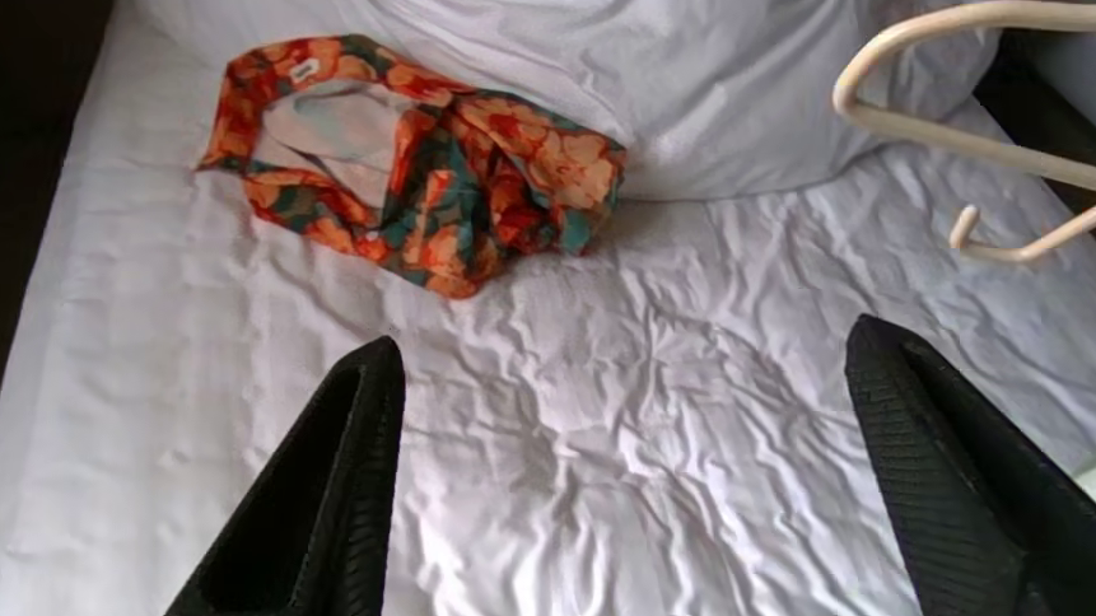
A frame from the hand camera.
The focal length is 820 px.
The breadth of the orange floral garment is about 20 cm.
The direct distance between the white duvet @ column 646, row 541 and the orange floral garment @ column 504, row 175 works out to 38 cm.
